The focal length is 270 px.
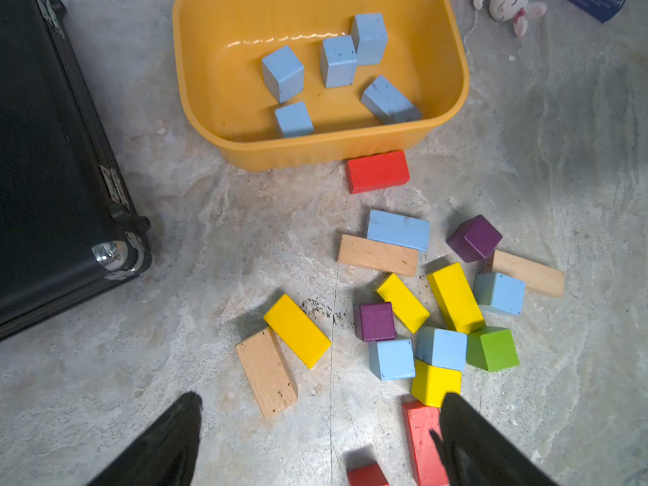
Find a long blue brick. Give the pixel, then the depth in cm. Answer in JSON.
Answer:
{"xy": [397, 229], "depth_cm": 26.6}

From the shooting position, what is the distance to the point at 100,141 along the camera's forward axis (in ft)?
0.769

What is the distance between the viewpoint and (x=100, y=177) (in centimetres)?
20.8

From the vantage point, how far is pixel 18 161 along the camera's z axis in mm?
193

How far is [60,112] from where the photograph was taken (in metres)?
0.206

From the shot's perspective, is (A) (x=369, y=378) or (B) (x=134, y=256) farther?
(A) (x=369, y=378)

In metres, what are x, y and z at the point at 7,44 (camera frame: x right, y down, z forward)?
(-0.244, -0.143, 0.207)

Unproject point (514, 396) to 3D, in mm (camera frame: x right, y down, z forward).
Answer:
(184, 139, 264)

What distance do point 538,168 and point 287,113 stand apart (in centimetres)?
28.3

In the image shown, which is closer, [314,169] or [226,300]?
[226,300]

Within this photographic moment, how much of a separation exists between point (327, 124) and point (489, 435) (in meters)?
0.279

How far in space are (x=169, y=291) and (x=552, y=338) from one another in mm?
379

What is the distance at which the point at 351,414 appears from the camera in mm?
246

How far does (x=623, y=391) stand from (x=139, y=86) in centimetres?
57.3

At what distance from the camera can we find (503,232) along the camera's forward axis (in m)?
0.294

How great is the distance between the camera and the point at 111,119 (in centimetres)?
27.2

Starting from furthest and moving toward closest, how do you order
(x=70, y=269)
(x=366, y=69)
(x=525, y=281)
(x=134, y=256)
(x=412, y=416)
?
(x=366, y=69)
(x=525, y=281)
(x=412, y=416)
(x=134, y=256)
(x=70, y=269)

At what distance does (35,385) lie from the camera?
0.226 m
